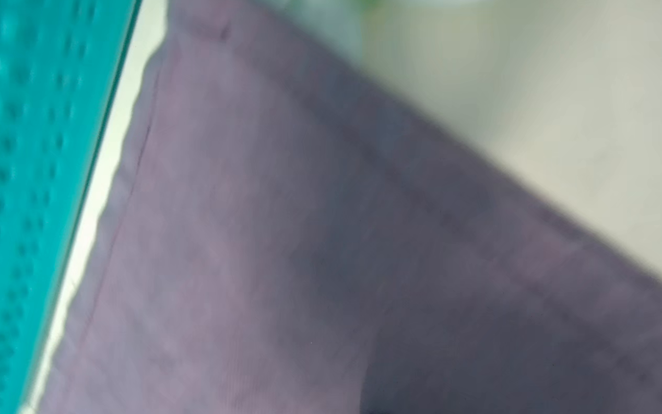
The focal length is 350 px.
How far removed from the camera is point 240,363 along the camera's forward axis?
12.1 centimetres

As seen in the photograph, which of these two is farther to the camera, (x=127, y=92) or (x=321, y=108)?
(x=127, y=92)

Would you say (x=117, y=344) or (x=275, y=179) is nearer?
(x=275, y=179)

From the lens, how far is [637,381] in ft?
0.210

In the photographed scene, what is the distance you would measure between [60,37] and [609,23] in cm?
14.4

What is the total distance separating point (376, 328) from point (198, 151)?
82 mm

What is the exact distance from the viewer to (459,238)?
0.269ft

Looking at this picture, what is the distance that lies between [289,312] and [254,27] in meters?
0.081

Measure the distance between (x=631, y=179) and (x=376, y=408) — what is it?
0.264ft

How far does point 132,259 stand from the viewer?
0.485ft

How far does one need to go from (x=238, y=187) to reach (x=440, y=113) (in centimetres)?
6.7

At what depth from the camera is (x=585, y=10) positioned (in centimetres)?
6.9

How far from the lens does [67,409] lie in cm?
18.2

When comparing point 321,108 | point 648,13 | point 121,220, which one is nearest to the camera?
point 648,13

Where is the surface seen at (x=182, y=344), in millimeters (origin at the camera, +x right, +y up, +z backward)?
(-55, -49, -135)

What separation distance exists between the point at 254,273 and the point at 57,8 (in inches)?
3.53

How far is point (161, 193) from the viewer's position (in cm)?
13.7

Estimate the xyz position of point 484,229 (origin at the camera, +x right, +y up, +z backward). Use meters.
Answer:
(0.036, -0.005, -0.079)

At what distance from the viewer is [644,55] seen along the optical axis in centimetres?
6.4

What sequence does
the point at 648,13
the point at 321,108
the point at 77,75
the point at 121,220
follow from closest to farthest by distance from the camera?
the point at 648,13 → the point at 321,108 → the point at 77,75 → the point at 121,220

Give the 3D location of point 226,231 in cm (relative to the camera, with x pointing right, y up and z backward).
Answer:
(-3.4, -0.8, -12.1)

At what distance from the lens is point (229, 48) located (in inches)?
4.62

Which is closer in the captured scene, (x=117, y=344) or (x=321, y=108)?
(x=321, y=108)
